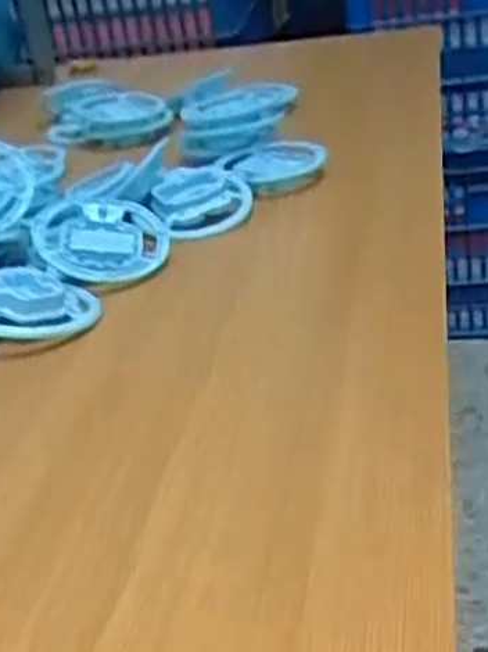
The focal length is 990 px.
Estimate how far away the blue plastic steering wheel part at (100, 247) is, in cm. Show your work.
Edge pixels: (31, 242), (171, 242)
True size ≈ 10.9 cm
Size in pixels = 171 - 31 = 140 px
Distance = focal length · true size / size in pixels = 990 · 10.9 / 140 = 77.1 cm
